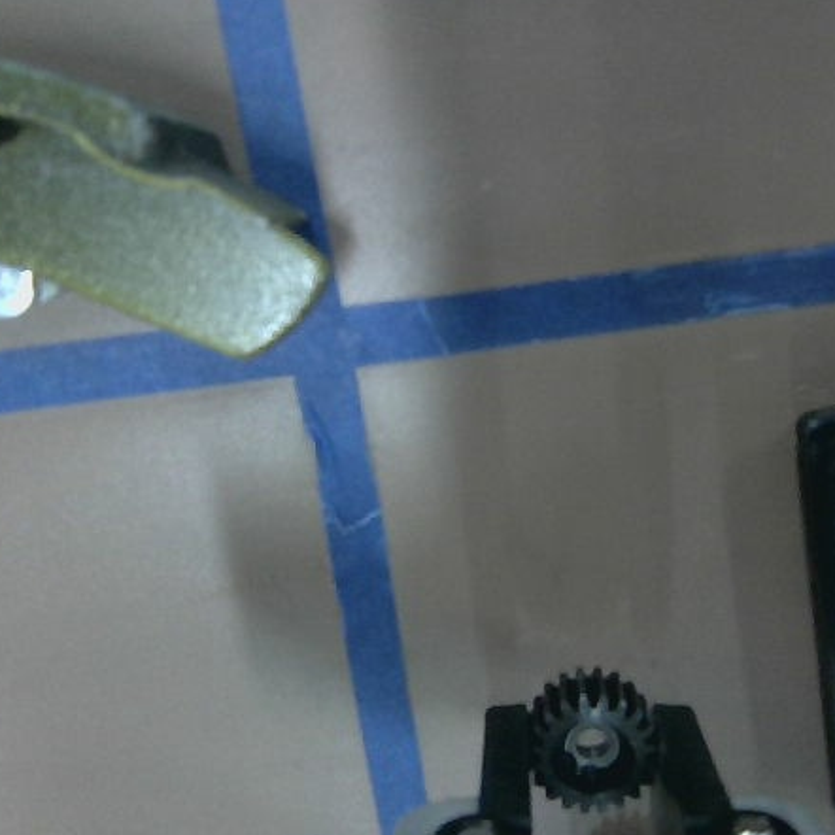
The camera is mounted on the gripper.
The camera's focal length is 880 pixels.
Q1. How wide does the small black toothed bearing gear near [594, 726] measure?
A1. roughly 2.0 centimeters

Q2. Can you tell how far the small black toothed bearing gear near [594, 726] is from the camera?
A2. roughly 14.2 centimeters

